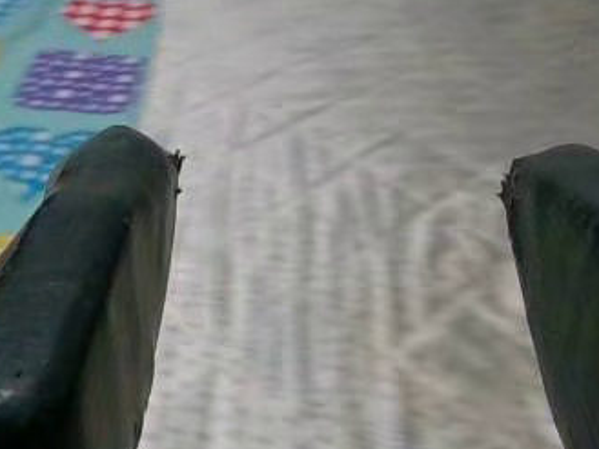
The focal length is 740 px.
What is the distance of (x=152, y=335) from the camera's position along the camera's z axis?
0.09 metres

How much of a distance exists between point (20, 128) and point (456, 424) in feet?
1.71

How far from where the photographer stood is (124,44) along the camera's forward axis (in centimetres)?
92.5

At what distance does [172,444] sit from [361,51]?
2.047 ft

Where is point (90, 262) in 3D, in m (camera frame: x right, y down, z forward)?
(-0.019, 0.003, 0.067)

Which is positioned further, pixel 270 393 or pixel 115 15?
pixel 115 15

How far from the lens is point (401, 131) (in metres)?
0.84

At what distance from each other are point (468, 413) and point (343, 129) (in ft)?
1.21

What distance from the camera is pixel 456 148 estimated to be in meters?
0.83

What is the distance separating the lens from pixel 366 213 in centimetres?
72.6

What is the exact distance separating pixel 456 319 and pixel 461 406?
8.6 centimetres

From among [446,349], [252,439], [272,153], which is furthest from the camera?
[272,153]

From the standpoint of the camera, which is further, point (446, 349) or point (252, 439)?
point (446, 349)

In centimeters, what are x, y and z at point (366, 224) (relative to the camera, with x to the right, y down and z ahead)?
(6.4, -0.1, 71.4)

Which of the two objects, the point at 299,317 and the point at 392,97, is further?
the point at 392,97

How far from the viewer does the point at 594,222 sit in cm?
7.8

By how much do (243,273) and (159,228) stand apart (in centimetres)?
56.4

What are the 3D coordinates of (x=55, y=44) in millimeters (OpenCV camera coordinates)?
(-308, -227, 903)

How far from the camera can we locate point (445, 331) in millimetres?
624

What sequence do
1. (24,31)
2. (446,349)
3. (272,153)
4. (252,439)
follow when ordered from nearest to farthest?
(252,439)
(446,349)
(272,153)
(24,31)

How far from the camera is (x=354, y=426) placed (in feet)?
1.80

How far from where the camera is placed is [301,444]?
1.749 ft

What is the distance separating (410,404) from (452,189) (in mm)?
274
